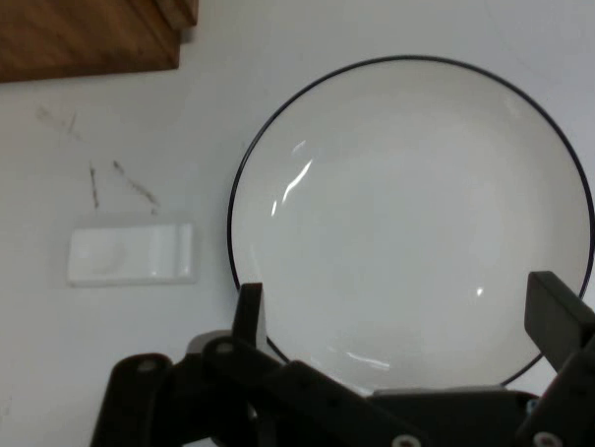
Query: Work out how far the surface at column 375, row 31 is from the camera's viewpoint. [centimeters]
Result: 35.8
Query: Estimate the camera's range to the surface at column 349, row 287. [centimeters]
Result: 31.5
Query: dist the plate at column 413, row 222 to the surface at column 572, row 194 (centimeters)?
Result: 7.8
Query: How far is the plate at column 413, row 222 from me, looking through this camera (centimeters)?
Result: 32.0
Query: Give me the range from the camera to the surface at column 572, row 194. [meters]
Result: 0.296
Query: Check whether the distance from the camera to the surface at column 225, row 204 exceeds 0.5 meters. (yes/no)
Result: No.
